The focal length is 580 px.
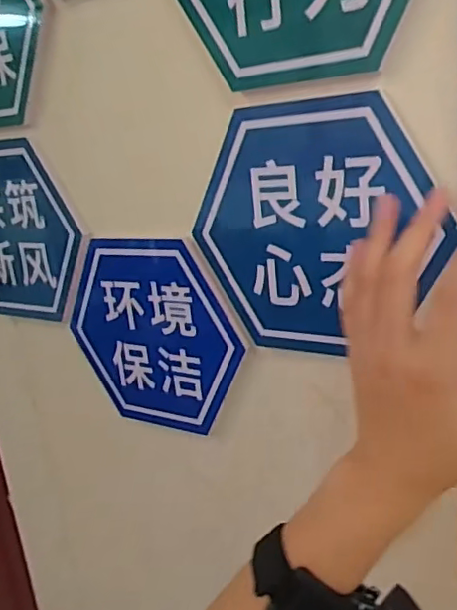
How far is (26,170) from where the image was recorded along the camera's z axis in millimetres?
544

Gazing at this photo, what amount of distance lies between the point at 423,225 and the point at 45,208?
373 mm

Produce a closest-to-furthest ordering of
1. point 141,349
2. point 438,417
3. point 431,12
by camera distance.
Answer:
point 438,417 → point 431,12 → point 141,349

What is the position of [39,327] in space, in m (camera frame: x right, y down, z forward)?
(-0.215, 0.026, 0.661)

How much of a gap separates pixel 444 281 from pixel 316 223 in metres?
0.14

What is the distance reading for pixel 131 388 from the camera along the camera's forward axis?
55.5 centimetres

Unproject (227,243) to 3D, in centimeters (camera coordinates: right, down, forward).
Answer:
(-0.1, -4.7, 45.1)

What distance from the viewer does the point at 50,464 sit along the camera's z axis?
2.307ft

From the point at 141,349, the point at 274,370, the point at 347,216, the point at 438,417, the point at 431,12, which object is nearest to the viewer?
the point at 438,417

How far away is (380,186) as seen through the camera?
0.38m

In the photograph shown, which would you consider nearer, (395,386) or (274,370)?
(395,386)

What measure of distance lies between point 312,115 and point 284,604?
298 mm

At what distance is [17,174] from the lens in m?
0.55

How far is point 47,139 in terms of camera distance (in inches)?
21.07

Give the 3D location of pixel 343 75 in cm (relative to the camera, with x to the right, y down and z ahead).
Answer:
(7.2, -14.5, 36.8)

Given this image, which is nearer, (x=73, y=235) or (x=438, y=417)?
(x=438, y=417)

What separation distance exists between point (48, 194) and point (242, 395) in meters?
0.26

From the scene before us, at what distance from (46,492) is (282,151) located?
534 millimetres

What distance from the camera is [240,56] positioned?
40.3cm

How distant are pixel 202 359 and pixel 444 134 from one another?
0.845 feet

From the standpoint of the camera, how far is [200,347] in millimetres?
496

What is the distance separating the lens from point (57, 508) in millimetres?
727

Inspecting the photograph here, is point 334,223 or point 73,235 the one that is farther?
point 73,235
